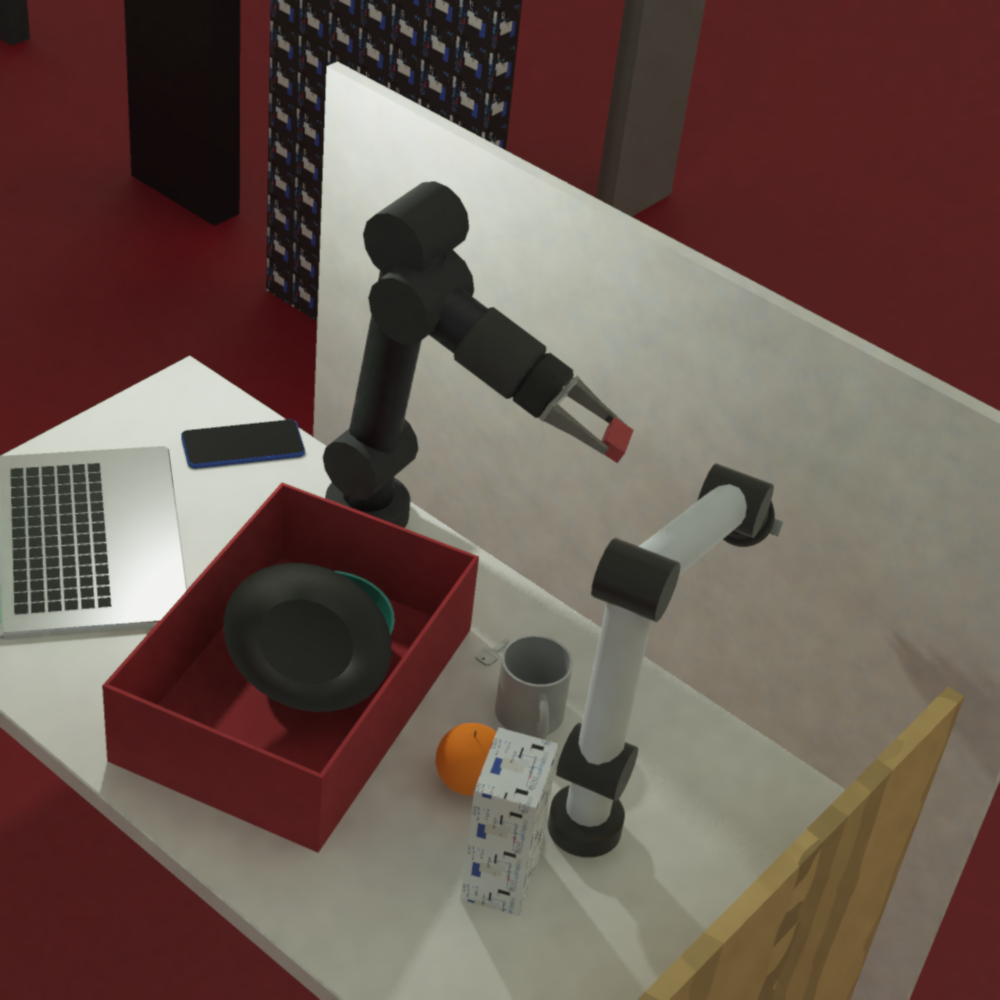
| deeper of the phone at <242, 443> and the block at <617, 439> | The phone |
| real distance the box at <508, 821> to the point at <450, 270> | 0.61 metres |
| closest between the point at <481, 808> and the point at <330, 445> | The point at <481, 808> |
